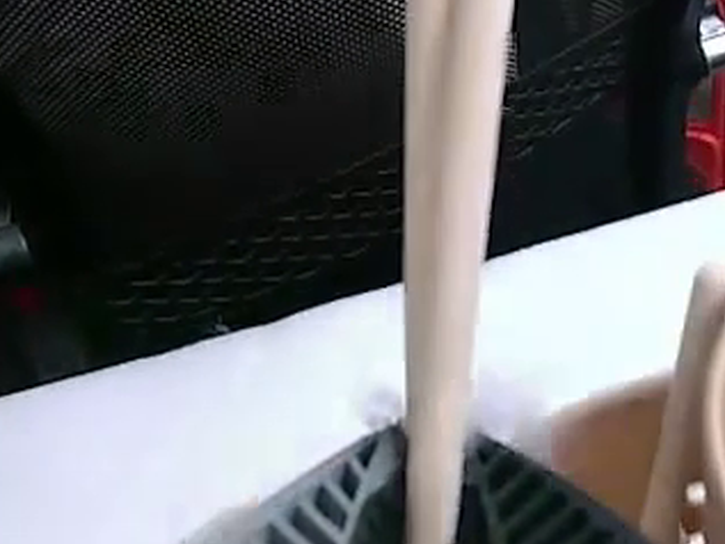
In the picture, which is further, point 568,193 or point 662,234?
point 568,193

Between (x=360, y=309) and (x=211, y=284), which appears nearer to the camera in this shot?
(x=360, y=309)

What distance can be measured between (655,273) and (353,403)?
112mm

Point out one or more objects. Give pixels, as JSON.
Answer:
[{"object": "black mesh chair", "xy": [202, 3]}]

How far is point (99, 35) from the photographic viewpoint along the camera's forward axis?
47.8 cm

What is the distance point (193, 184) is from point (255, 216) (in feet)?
0.138

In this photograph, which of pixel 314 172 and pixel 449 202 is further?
pixel 314 172

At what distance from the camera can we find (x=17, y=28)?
18.40 inches

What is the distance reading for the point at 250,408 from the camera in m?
0.345

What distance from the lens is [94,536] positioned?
0.323m

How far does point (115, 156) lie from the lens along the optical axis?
1.759ft

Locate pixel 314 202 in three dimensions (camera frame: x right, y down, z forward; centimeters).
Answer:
(-2.7, -3.9, 58.8)

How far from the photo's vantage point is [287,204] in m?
0.585

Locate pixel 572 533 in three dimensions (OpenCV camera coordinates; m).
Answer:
(0.021, 0.027, 0.105)

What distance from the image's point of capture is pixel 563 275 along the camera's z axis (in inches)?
14.07

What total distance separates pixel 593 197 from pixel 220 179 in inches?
9.39

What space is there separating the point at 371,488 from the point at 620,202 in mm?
577

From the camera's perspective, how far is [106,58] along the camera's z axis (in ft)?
1.606
